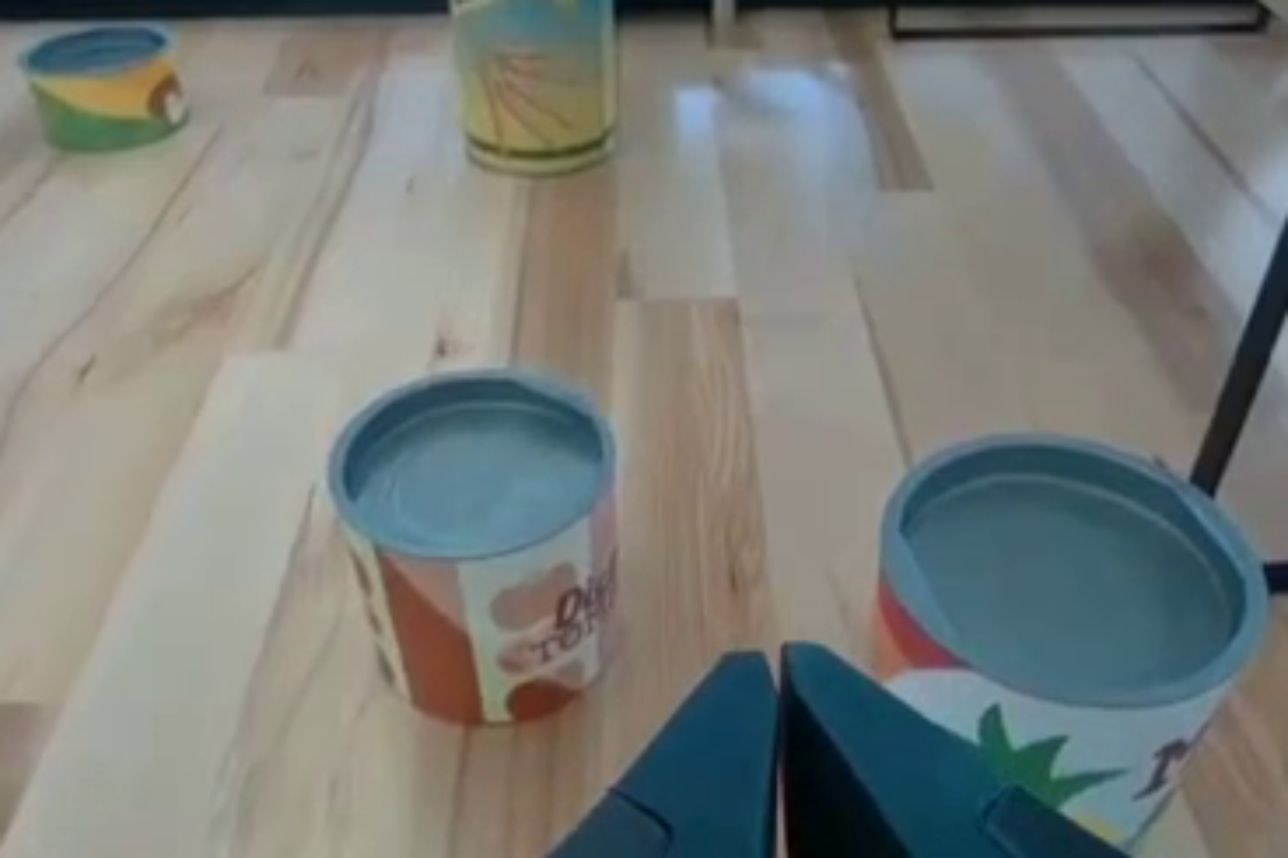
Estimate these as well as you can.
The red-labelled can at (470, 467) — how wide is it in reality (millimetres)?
Best guess: 57 mm.
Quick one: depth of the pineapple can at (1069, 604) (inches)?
Looks like 7.6 in.
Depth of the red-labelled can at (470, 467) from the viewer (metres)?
Close to 0.261 m.
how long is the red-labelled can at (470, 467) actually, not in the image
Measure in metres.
Estimated 0.083 m.
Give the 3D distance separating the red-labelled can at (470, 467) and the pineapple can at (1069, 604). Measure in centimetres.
13.5 cm or so.
